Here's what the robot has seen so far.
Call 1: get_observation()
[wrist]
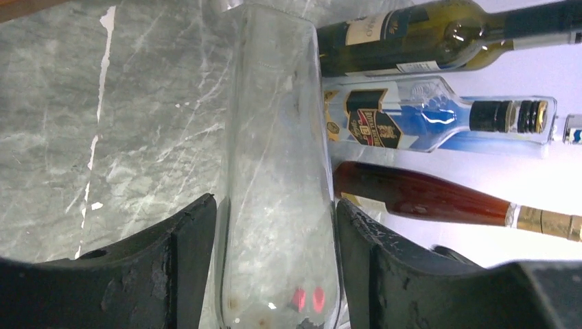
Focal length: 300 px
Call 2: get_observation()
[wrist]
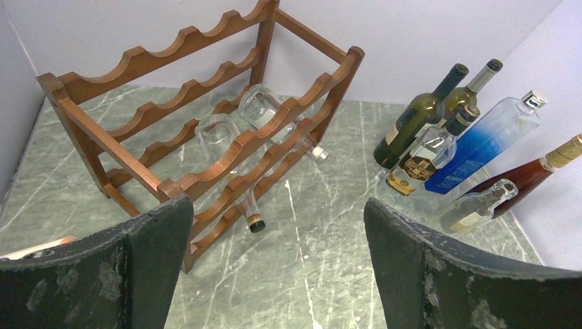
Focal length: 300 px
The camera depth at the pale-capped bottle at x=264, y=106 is 27.8 inches.
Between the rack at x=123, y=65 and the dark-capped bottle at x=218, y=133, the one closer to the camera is the rack.
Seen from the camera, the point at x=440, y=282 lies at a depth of 2.9 inches.
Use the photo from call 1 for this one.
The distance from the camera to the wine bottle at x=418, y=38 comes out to 12.6 inches.
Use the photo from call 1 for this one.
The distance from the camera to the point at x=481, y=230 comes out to 23.9 inches.
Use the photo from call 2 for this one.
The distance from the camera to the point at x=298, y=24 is 22.6 inches.
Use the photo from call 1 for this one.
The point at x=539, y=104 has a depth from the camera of 9.5 inches.
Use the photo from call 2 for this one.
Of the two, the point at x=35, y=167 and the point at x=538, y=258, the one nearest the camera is the point at x=35, y=167.
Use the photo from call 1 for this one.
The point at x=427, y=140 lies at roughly 12.0 inches from the camera.
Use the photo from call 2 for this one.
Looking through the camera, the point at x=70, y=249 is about 3.2 inches away.
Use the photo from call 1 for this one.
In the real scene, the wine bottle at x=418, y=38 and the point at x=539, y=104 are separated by 5.3 inches, point to point.
